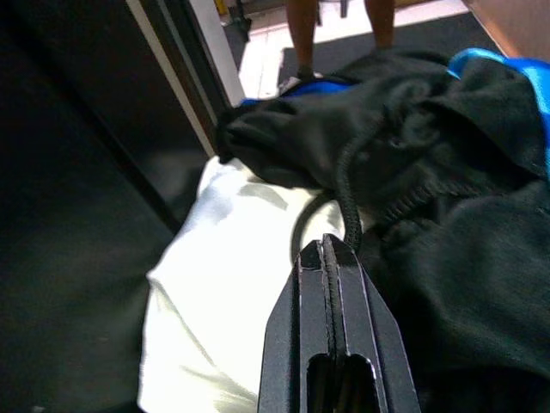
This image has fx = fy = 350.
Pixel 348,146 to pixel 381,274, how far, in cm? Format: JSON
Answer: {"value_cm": 5.1}
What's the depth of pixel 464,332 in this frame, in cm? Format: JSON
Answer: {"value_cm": 9.1}
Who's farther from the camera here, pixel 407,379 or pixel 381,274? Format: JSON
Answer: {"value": "pixel 381,274"}
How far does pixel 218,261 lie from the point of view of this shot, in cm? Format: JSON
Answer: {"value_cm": 16.7}
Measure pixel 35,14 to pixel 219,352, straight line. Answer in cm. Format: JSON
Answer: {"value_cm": 16.1}
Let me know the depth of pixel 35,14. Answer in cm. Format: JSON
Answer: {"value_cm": 14.5}
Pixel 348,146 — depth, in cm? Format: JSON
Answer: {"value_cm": 13.7}
